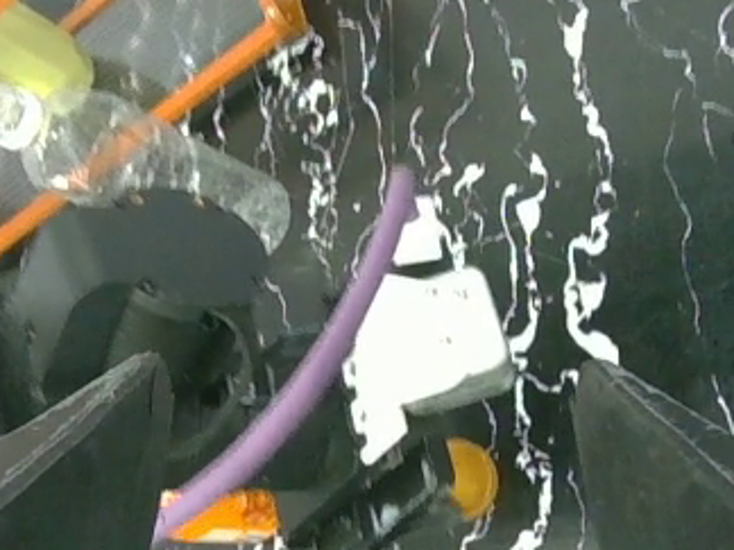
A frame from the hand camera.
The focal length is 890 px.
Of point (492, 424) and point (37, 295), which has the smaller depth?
point (37, 295)

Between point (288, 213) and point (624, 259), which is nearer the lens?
point (624, 259)

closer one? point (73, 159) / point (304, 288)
point (73, 159)

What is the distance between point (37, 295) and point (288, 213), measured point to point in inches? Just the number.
13

